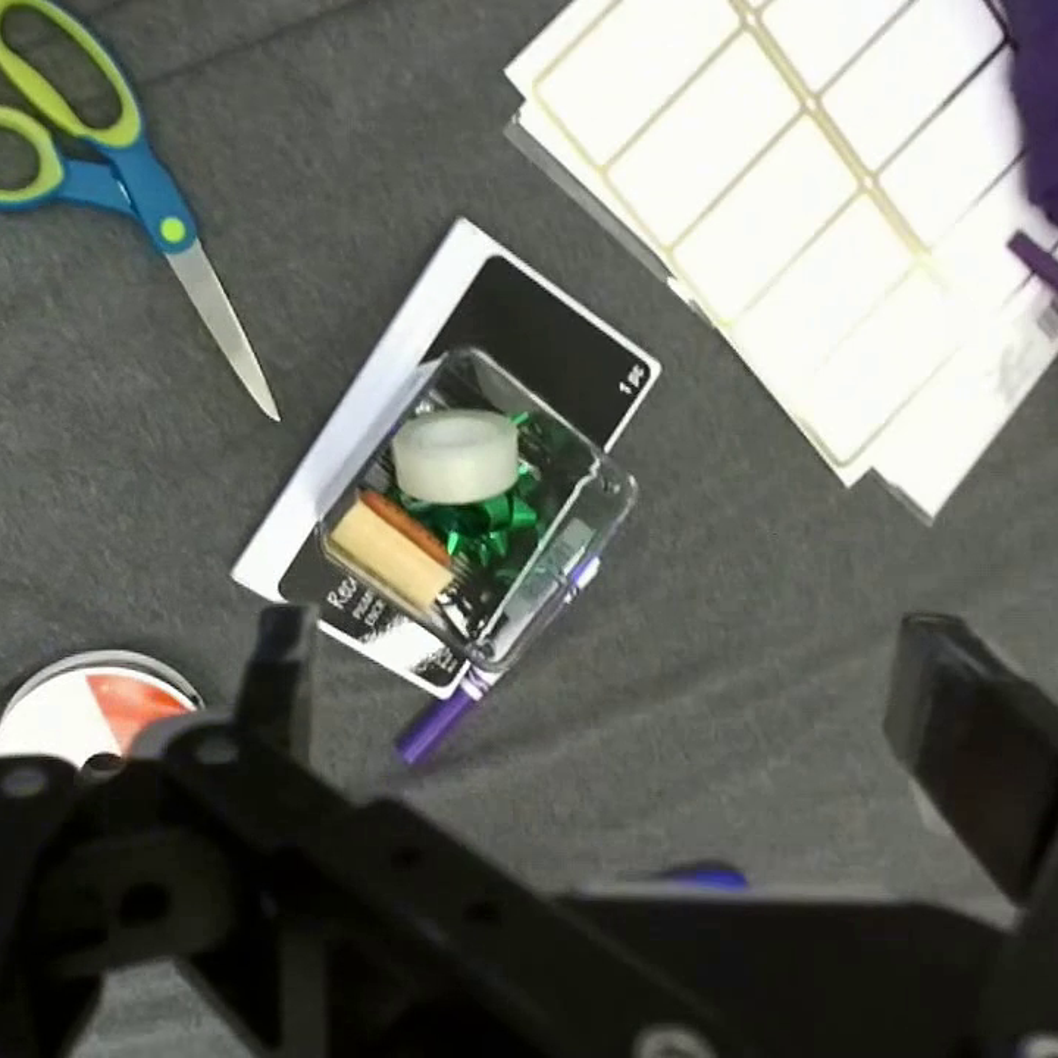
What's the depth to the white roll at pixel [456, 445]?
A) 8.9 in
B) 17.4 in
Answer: B
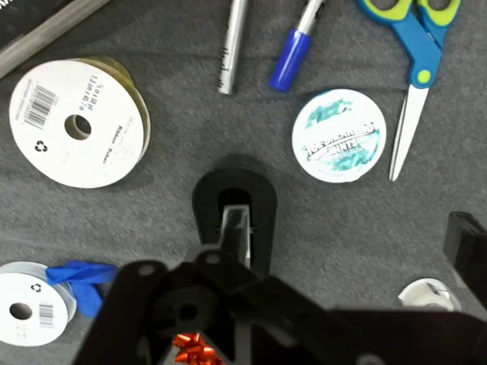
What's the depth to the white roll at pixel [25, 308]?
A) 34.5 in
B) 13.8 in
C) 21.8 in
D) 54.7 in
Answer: B
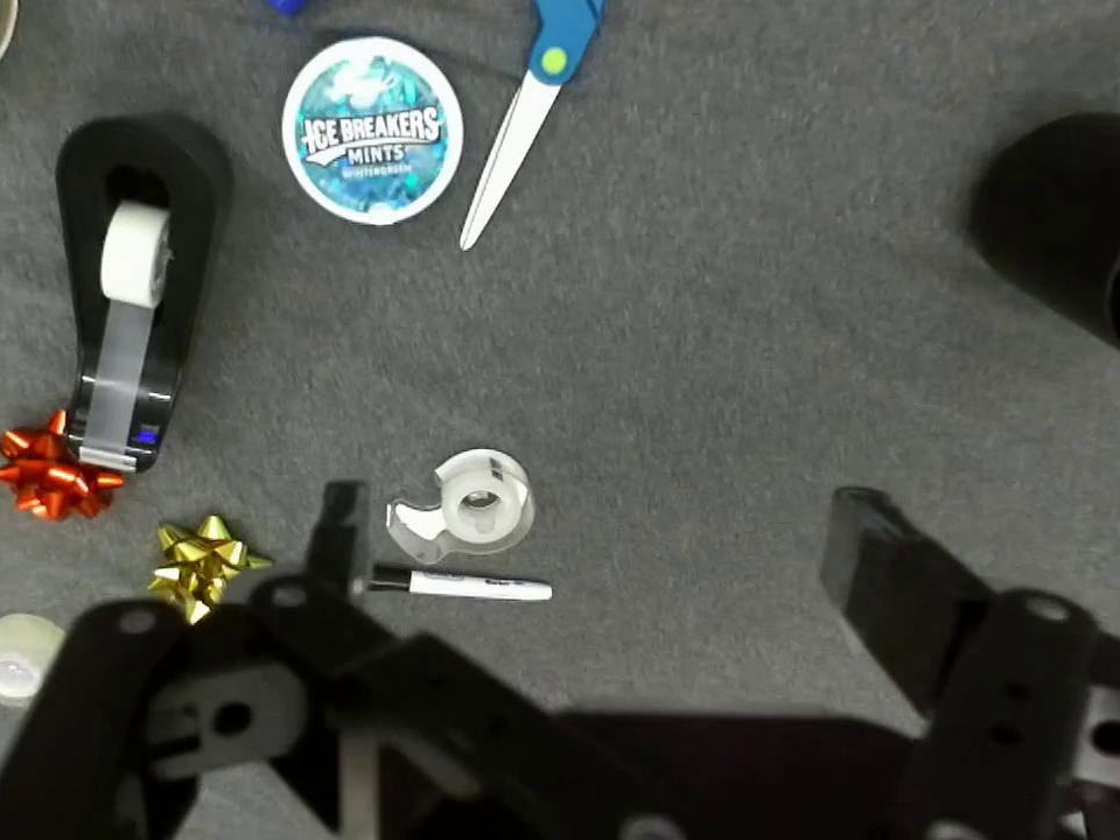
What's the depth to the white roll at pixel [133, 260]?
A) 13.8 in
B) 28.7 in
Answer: A
